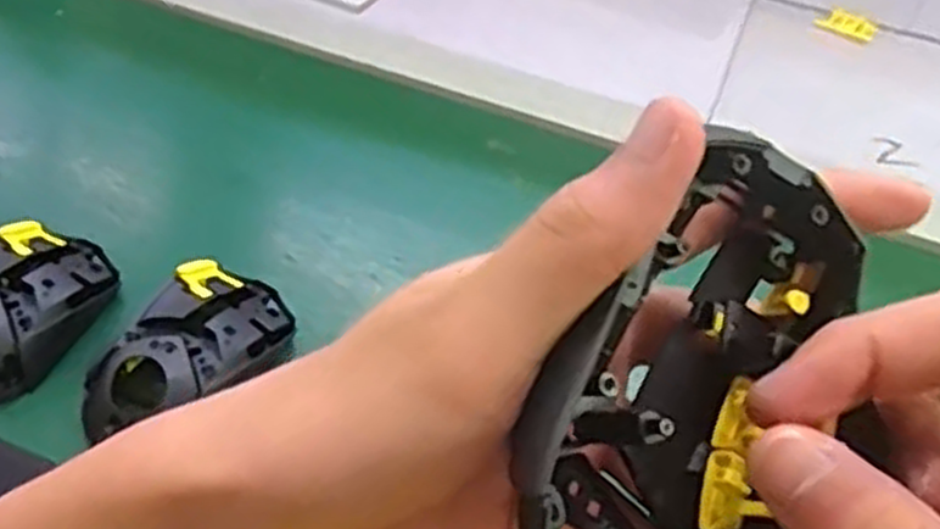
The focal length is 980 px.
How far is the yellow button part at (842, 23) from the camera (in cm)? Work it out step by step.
Edges: (816, 17), (874, 37)
True span ≈ 4.8 cm
Span in pixels = √((874 − 816)² + (37 − 17)²) = 61 px
Depth = focal length × true span ÷ span in pixels = 980 × 4.8 ÷ 61 = 77.1 cm
